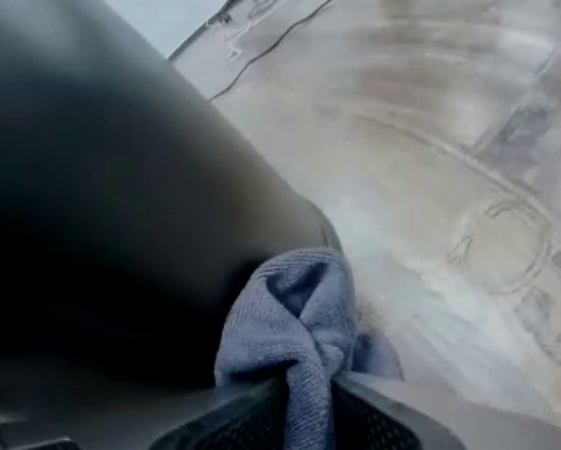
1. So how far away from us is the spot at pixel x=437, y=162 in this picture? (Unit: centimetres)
16.3
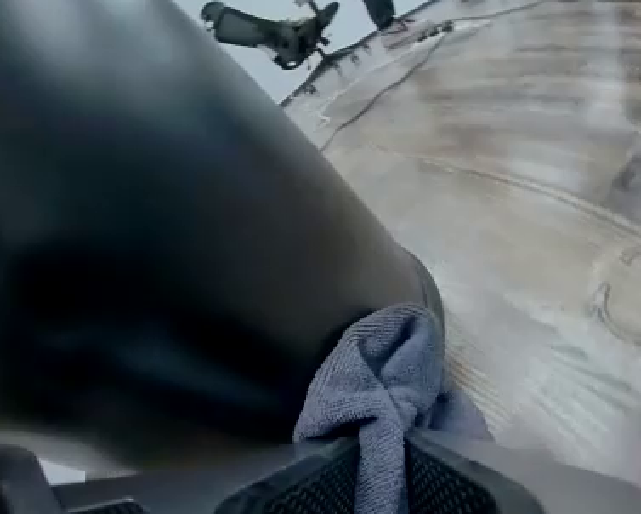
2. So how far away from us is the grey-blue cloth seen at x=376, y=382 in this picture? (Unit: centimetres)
9.4
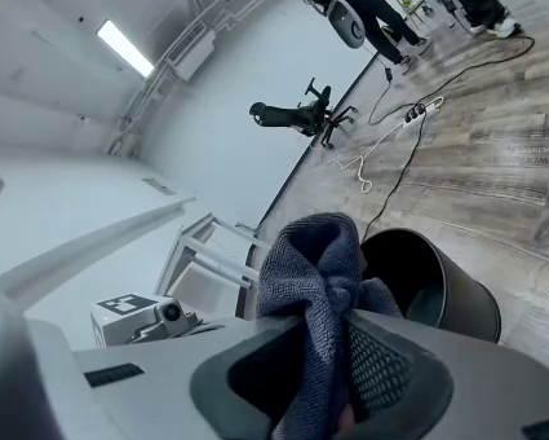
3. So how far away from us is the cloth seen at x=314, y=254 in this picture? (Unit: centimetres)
11.1
